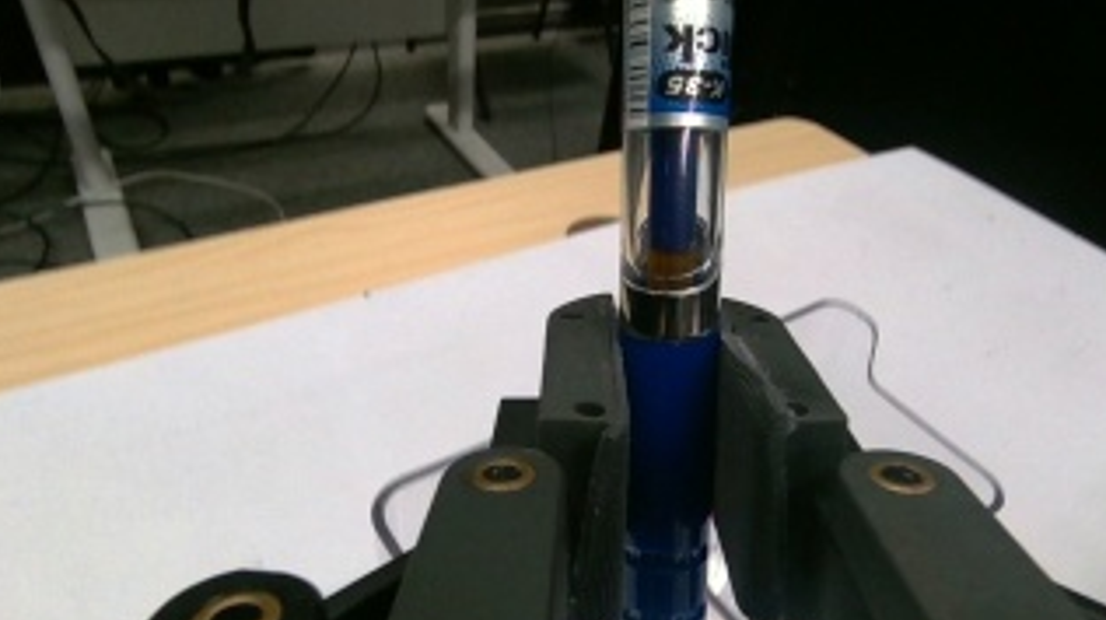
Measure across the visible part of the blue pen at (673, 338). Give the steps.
True size ≈ 1.3 cm
Endpoints: (621, 337), (719, 340)
Size in the image = sqrt((719 - 621)^2 + (340 - 337)^2) = 98 px
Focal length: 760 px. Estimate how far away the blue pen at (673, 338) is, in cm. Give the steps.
Distance from the camera = focal length * true size / size in the image = 760 * 1.3 / 98 = 10.1 cm
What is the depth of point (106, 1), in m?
1.240
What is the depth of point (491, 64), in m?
2.116
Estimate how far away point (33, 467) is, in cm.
24.4
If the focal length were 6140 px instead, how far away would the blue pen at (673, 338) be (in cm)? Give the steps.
Distance from the camera = focal length * true size / size in the image = 6140 * 1.3 / 98 = 81.4 cm
